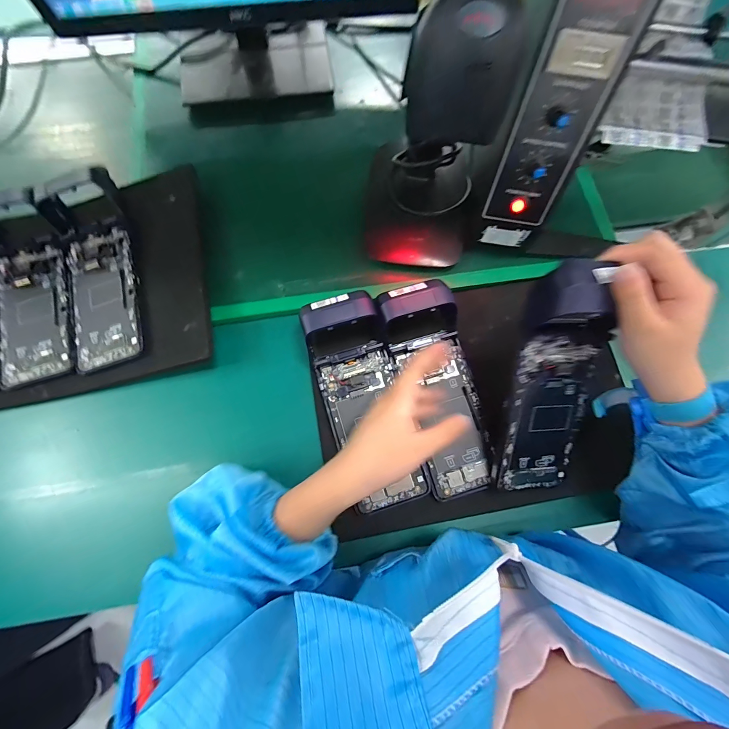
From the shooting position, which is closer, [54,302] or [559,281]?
[559,281]

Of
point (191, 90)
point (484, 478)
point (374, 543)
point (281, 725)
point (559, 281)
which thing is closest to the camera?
point (281, 725)

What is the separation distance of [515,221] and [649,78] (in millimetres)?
143

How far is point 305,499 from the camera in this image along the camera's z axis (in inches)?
10.29

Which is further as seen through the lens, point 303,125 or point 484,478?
point 303,125

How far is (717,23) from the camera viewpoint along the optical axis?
0.29m

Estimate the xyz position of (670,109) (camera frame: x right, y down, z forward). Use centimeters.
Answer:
(26.8, -22.4, 29.2)

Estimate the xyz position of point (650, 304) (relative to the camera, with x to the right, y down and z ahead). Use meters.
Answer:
(0.195, -0.041, 0.226)

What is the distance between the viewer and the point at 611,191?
609 mm

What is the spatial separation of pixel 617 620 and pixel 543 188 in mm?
344

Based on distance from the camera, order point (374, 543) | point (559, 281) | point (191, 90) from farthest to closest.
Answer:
1. point (191, 90)
2. point (374, 543)
3. point (559, 281)

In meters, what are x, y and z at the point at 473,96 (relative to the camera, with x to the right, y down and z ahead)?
(0.069, -0.169, 0.210)

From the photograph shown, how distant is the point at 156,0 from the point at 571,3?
446 mm

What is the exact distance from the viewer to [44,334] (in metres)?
0.37

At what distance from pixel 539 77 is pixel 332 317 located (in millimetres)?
261

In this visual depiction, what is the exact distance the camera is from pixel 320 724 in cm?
14.1

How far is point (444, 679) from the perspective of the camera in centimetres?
15.8

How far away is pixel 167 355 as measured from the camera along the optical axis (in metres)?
0.36

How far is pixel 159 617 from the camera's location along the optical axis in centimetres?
23.4

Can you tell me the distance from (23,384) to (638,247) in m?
0.59

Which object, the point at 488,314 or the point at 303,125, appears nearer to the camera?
the point at 488,314

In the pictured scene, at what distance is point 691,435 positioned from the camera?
25.9 cm
